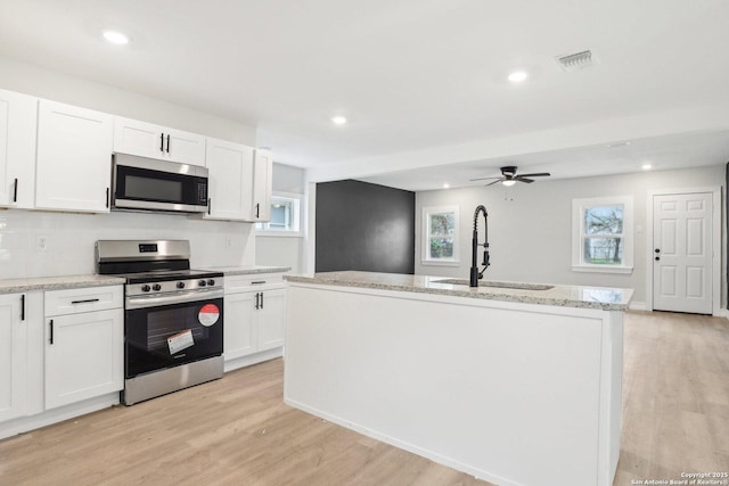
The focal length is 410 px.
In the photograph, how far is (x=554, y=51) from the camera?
2.69 meters

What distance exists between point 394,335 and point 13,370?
2238 mm

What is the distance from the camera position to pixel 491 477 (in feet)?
6.42

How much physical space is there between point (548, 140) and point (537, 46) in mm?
2094

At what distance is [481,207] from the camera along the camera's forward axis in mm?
2447

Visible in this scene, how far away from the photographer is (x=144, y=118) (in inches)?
139

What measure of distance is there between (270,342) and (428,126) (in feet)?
9.07

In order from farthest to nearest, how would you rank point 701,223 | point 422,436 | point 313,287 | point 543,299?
point 701,223, point 313,287, point 422,436, point 543,299

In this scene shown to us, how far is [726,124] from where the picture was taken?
3.57m

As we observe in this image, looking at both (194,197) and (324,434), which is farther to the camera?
(194,197)

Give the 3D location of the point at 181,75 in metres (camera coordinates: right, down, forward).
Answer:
(-1.39, -1.27, 3.10)

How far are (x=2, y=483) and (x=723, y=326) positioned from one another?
7534 millimetres

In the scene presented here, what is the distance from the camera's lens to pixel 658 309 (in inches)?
263

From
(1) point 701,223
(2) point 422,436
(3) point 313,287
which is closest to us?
(2) point 422,436

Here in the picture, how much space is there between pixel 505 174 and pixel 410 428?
488cm

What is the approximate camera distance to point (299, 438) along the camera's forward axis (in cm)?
239

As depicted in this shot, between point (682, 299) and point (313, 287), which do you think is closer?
point (313, 287)

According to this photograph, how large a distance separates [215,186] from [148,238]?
0.73 meters

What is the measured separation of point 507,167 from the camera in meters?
6.17

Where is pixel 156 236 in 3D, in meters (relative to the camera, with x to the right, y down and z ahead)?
(-1.83, -0.06, 3.59)

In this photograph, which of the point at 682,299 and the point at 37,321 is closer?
the point at 37,321

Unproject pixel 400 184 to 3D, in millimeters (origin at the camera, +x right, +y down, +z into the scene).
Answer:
(744, -1205, 8461)

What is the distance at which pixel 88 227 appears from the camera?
320cm
